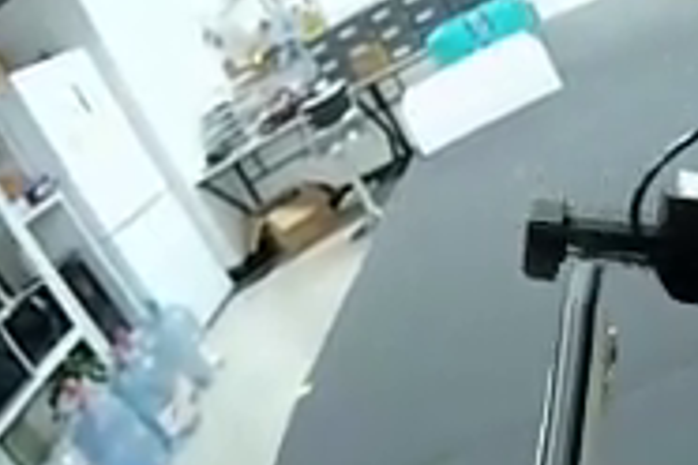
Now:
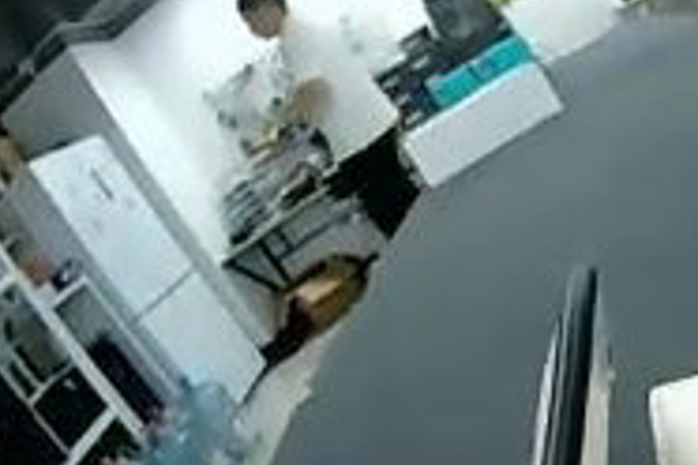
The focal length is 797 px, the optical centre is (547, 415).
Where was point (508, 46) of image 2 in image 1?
[508, 6]
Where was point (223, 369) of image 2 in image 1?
[191, 292]
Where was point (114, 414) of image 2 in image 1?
[80, 333]
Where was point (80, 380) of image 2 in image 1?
[49, 298]
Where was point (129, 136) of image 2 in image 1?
[112, 51]
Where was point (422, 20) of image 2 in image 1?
out of view
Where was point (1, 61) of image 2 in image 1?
out of view
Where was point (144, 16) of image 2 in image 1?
out of view
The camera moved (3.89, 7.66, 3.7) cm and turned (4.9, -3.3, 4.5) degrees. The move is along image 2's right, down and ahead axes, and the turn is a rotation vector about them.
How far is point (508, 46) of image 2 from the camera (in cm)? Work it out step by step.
In image 1: (508, 6)
Lens distortion: too large to triangulate
Depth ≈ 219.6 cm
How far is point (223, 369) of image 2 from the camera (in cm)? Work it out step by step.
In image 1: (191, 292)
Lens distortion: too large to triangulate
Depth ≈ 473.8 cm
